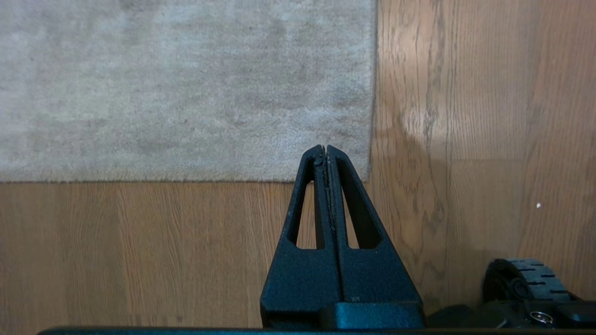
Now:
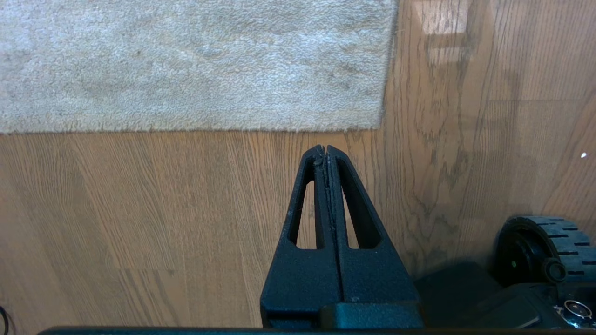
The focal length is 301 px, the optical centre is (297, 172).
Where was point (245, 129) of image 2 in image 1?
[260, 180]
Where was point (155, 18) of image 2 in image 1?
[201, 97]
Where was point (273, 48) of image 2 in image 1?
[285, 119]
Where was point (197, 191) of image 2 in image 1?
[215, 235]
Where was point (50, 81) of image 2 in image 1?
[114, 140]
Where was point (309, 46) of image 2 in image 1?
[312, 118]
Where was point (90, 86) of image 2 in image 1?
[144, 145]
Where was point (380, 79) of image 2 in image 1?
[366, 142]
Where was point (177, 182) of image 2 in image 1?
[199, 226]
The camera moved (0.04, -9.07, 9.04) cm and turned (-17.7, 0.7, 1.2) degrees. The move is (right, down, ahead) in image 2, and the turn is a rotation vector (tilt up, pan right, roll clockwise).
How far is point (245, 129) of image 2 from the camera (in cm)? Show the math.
Match in image 1: (260, 180)
Lens distortion: small
Corrected for the turn = (260, 180) rotated by (17.7, -0.7, -1.2) degrees = (254, 85)
Parallax in y = 85 - 129 = -44 px
Pixels from centre = 85 - 172 = -87 px
Depth = (focal length * move down - pixels from centre * move ahead) / parallax = (301 * (-9.07) - (-87) * 9.04) / (-44) = (-2730.07 - (-786.48)) / (-44) = -1943.59 / (-44) = 44.2 cm
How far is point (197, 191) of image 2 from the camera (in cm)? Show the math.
Match in image 1: (215, 235)
Lens distortion: small
Corrected for the turn = (215, 235) rotated by (17.7, -0.7, -1.2) degrees = (213, 143)
Parallax in y = 143 - 191 = -48 px
Pixels from centre = 143 - 172 = -29 px
Depth = (focal length * move down - pixels from centre * move ahead) / parallax = (301 * (-9.07) - (-29) * 9.04) / (-48) = (-2730.07 - (-262.16)) / (-48) = -2467.91 / (-48) = 51.4 cm
